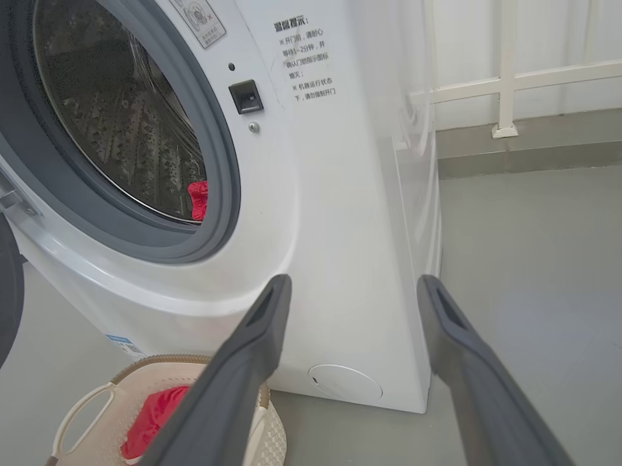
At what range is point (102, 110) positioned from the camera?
1.890 feet

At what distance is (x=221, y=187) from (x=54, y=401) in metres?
0.750

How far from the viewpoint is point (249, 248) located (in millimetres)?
353

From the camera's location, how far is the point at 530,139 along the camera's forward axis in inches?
32.49

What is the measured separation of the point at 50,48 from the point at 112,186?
8.47 inches

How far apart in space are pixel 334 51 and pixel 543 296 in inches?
22.78

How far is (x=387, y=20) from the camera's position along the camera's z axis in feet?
0.779

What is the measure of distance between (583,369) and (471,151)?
2.061ft

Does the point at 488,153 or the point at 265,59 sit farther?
the point at 488,153

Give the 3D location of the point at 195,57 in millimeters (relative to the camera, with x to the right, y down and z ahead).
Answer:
(-85, -130, 241)

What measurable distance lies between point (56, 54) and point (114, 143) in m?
0.151

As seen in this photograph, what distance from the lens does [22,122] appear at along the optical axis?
0.406 m

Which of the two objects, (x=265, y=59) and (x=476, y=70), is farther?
(x=476, y=70)

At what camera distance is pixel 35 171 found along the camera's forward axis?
0.416 meters

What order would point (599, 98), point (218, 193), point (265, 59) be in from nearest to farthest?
point (265, 59) → point (218, 193) → point (599, 98)

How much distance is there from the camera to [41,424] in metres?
0.681

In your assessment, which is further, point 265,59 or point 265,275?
point 265,275

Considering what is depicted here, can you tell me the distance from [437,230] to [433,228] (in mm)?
55

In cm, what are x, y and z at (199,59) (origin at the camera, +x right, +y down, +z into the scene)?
(-8.1, -12.8, 24.0)

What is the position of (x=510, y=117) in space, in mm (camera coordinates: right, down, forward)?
(572, -334, 850)

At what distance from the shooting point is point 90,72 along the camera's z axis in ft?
1.782

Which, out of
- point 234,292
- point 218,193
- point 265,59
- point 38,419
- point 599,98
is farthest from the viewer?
point 599,98

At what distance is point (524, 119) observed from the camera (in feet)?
3.011
